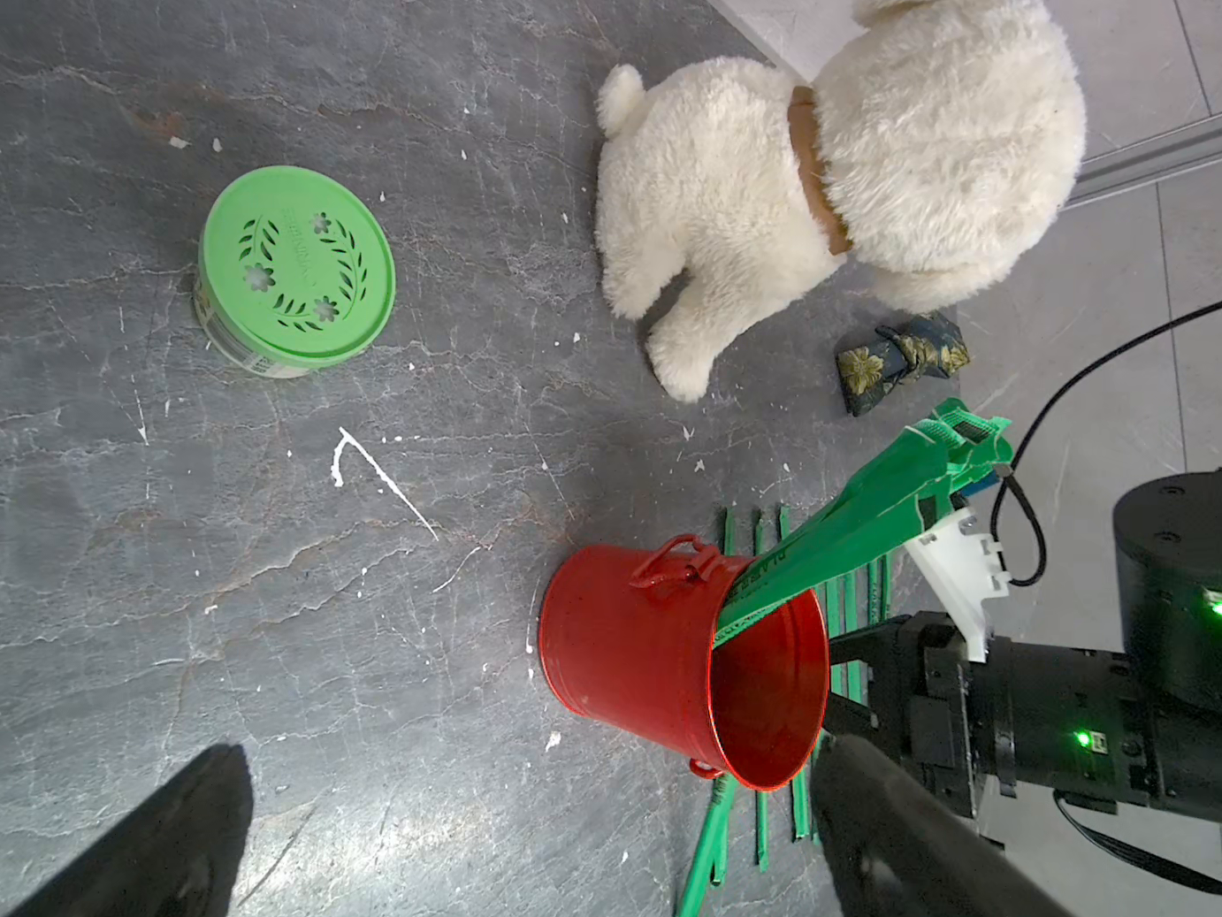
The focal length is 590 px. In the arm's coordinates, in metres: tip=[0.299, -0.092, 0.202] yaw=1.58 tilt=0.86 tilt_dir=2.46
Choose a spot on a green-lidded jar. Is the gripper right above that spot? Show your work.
Green-lidded jar: pixel (299, 259)
Spot straight below the gripper: (264, 643)
Error right in the image ≈ -0.009 m (measured parallel to the ground, though from here the point appears right of the landing spot)
Error up in the image ≈ 0.132 m
Image right, in the arm's axes = (cos(yaw), sin(yaw)) = (cos(1.58), sin(1.58)) = (-0.009, 1.000)
Image up, in the arm's axes = (-sin(yaw), cos(yaw)) = (-1.000, -0.009)
Move = error right * image right + error up * image up = -0.009 * (-0.009, 1.000) + 0.132 * (-1.000, -0.009) = (-0.132, -0.010) m
Target = tip + move = (0.299, -0.092) + (-0.132, -0.010) = (0.167, -0.102) m
Length of the move = sqrt((-0.132)^2 + (-0.010)^2) = 0.132 m
Lined up (within 0.02 m)? 0.132 >= 0.02, so no
